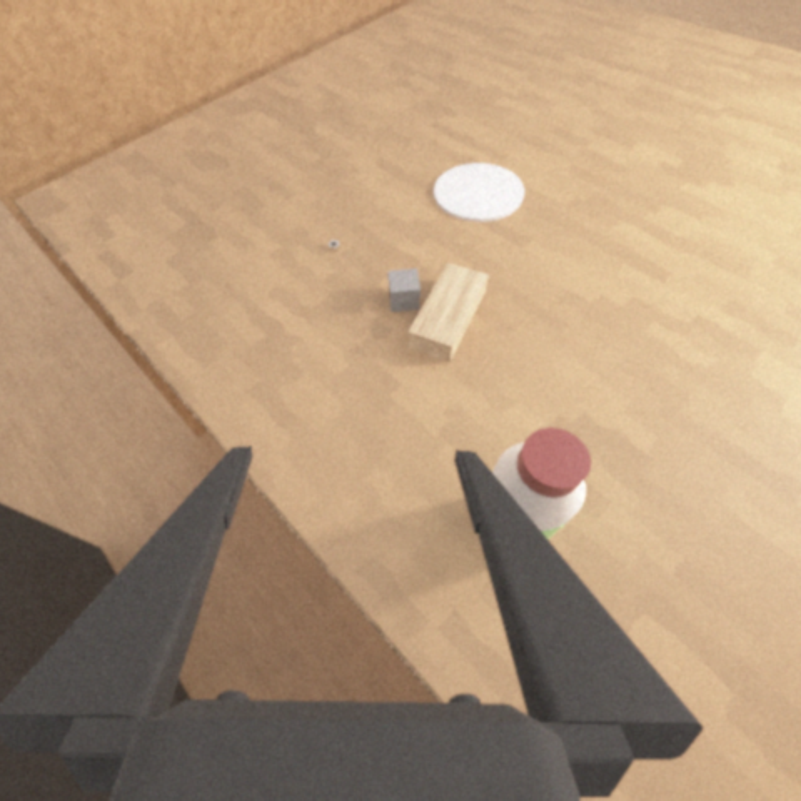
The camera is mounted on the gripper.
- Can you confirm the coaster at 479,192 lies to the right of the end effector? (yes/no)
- Yes.
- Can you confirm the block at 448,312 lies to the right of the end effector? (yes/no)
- Yes.
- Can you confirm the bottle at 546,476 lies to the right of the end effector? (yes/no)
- Yes.
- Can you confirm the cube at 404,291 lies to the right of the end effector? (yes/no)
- Yes.
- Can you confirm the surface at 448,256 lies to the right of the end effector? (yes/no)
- Yes.
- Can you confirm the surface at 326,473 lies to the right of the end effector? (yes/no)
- No.
